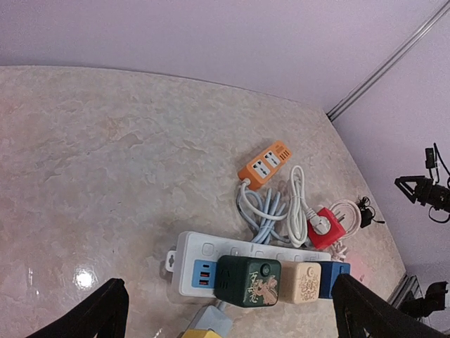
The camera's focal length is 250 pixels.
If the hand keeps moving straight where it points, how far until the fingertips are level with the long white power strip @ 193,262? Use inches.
5.4in.
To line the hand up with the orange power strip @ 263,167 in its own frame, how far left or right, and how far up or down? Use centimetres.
7.5cm to the right, 12.2cm down.
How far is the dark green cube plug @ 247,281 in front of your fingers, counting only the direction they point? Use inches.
4.1in.
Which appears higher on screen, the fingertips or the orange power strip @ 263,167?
The orange power strip @ 263,167.
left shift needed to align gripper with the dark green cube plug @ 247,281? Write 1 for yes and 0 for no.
0
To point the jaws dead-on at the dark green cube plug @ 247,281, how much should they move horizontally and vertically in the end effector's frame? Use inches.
0.9in to the right, 4.9in down.
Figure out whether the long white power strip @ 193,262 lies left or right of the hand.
Left.
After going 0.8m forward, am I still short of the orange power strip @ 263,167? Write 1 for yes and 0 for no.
0
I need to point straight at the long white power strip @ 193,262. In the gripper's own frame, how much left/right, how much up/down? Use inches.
1.5in to the left, 5.2in down.
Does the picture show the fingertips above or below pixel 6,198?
Below.
